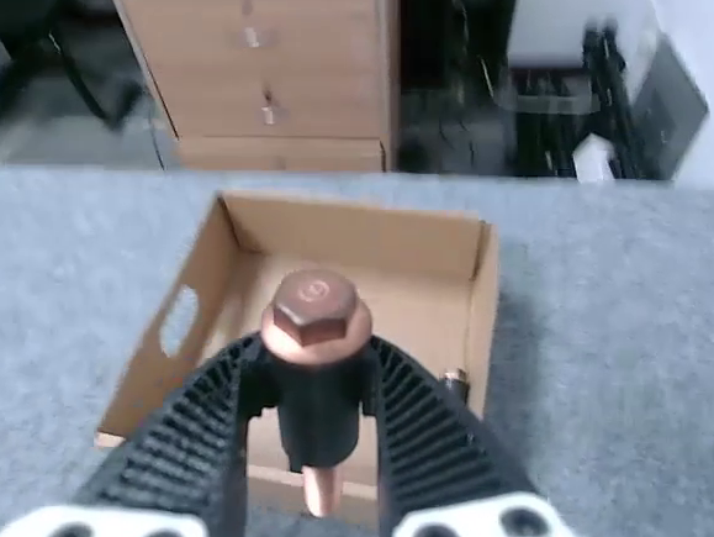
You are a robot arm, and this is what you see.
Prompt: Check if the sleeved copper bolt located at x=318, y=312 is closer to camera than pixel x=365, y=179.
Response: Yes

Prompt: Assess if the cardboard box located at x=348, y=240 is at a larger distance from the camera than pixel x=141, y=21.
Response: No

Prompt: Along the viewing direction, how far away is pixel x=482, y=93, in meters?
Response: 1.507 m

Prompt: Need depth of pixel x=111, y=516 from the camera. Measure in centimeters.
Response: 7.7 cm

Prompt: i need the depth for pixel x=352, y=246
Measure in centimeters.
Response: 39.9 cm

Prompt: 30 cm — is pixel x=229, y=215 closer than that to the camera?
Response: No

